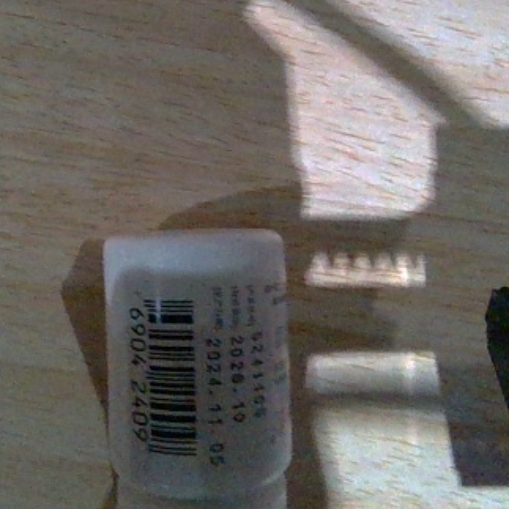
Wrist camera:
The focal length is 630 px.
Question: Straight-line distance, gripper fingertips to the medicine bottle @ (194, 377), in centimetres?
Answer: 1.4cm

